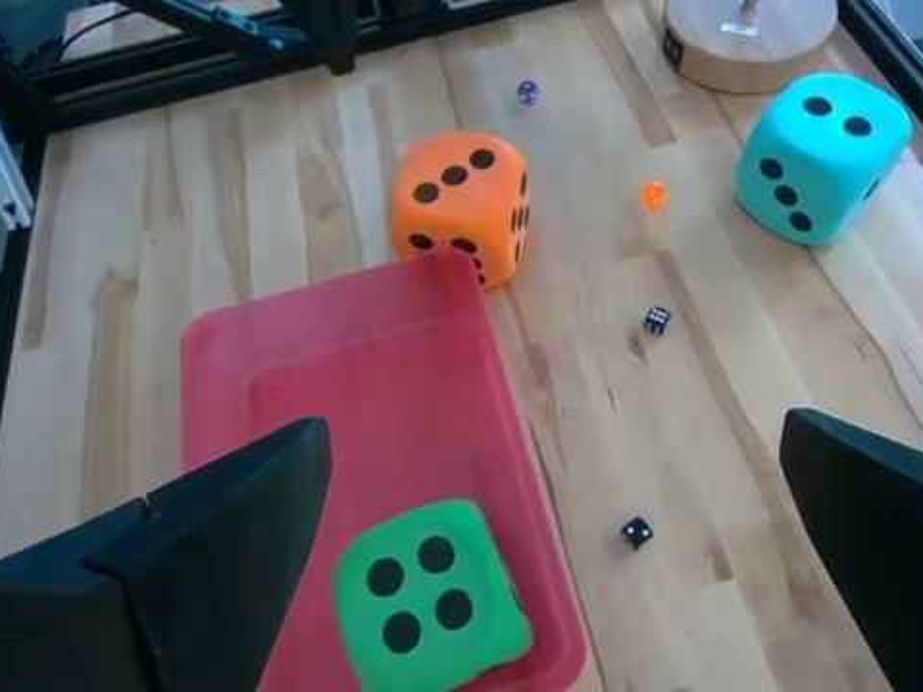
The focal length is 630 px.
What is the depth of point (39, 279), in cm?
50.2
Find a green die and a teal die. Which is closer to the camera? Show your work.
Green die: at (431, 617), depth ≈ 28.1 cm
Teal die: at (833, 131), depth ≈ 39.0 cm
Depths: 28.1 < 39.0
Closer to the camera: green die
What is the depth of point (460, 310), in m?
0.443
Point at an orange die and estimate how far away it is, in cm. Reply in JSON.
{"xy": [462, 195], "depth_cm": 39.6}
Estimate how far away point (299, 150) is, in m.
0.542
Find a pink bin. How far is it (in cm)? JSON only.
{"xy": [364, 348], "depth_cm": 44.1}
